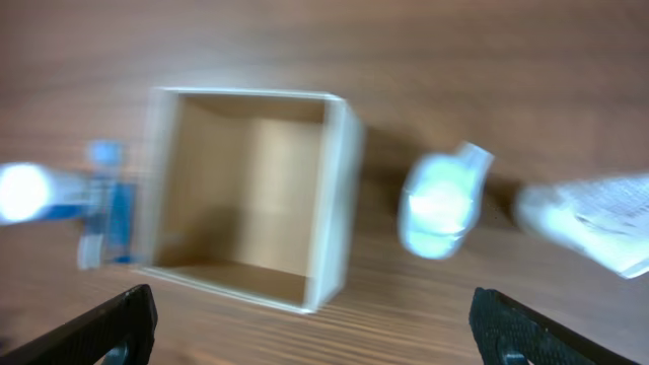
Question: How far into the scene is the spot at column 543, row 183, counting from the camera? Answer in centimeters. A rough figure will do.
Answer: approx. 32 centimeters

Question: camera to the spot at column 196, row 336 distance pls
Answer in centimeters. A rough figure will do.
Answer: approx. 42 centimeters

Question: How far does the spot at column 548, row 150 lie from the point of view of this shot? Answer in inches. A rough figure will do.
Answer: approx. 13 inches

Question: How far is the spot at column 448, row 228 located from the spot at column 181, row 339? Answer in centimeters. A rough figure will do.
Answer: approx. 38 centimeters

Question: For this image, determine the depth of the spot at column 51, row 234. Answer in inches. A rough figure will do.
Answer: approx. 20 inches

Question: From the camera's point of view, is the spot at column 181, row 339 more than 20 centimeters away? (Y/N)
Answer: Y

